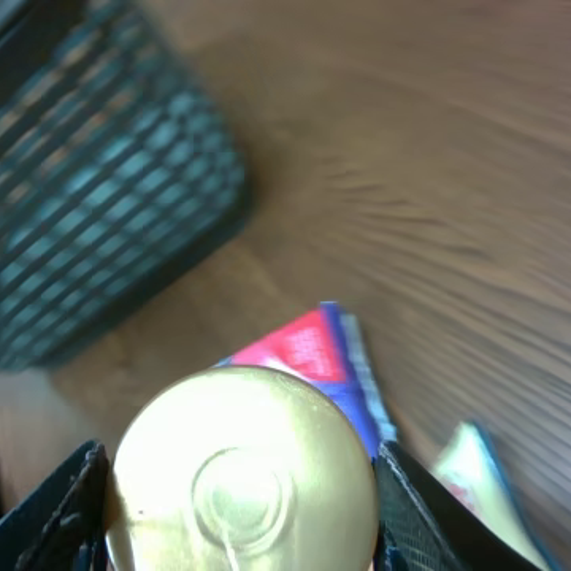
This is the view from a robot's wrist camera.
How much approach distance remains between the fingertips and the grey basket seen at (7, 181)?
28.7 centimeters
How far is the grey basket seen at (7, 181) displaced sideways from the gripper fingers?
left 16.7 centimeters
